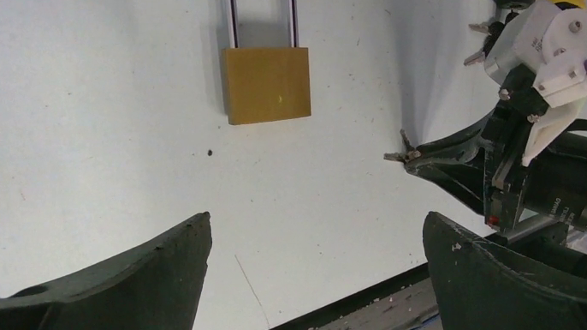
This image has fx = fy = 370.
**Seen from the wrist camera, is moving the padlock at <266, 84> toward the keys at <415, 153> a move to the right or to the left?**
Right.

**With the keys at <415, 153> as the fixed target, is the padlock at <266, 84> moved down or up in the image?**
Down.

